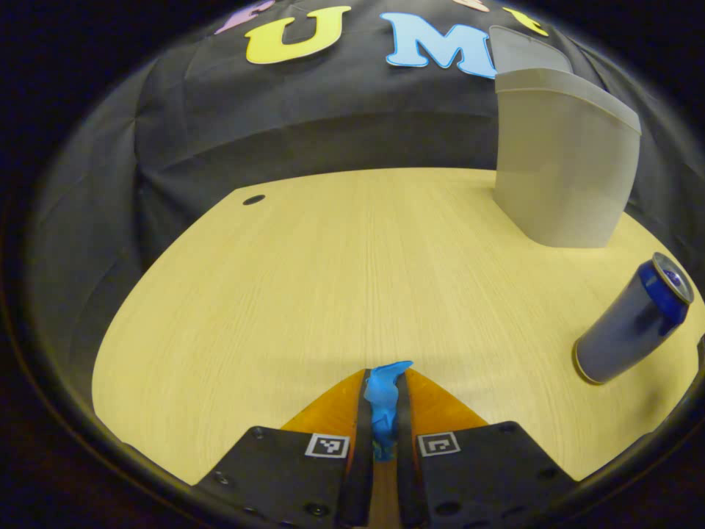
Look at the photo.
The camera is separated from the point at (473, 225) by 32.0 centimeters.
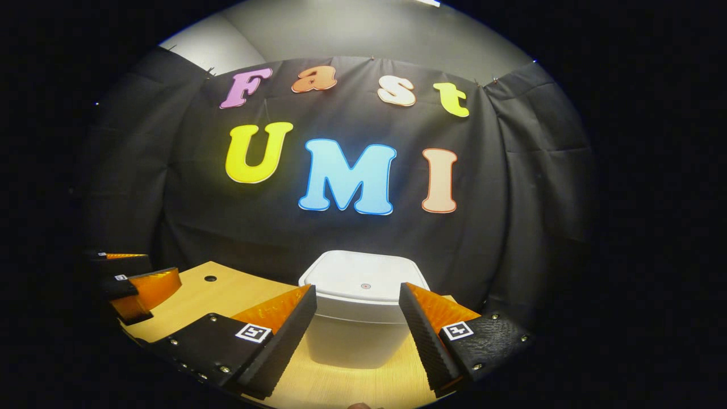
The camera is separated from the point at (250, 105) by 56.2 centimeters.
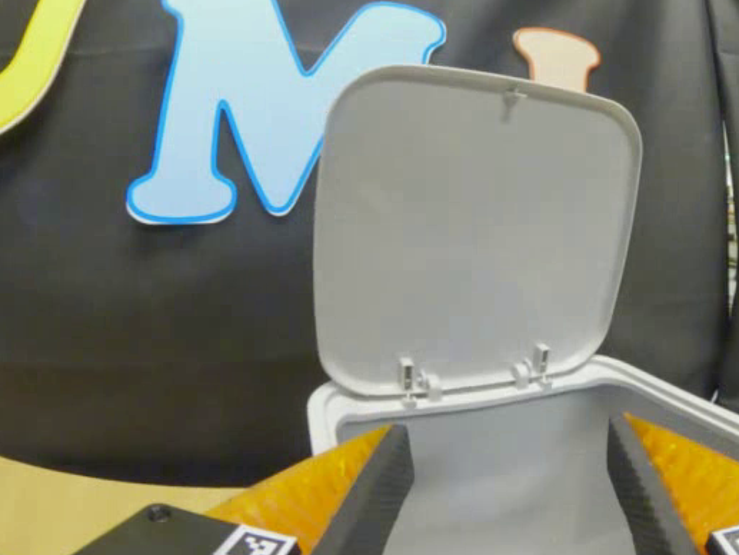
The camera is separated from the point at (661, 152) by 62.9 centimeters.
